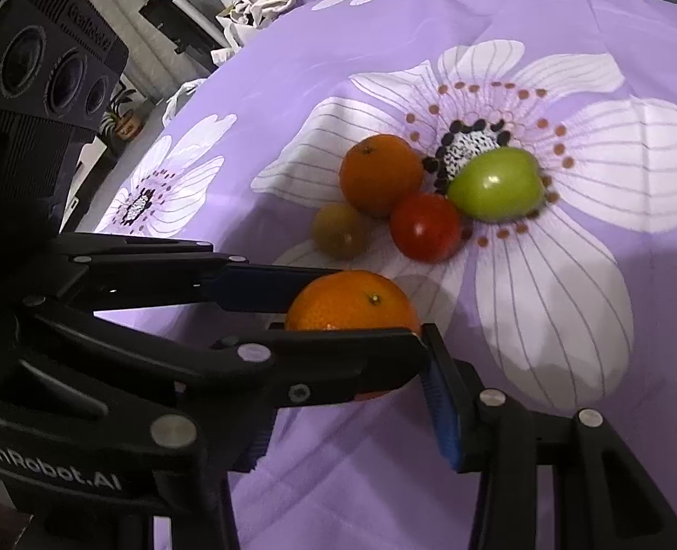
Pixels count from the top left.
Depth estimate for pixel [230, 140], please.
10.9 inches
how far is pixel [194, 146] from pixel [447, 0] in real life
12.2 inches
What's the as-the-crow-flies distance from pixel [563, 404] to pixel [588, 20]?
12.2 inches
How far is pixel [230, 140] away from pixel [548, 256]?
10.4 inches
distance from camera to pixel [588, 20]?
6.8 inches
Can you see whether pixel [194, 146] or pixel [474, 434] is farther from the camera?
pixel [194, 146]
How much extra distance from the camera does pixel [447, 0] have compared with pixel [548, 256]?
5.1 inches
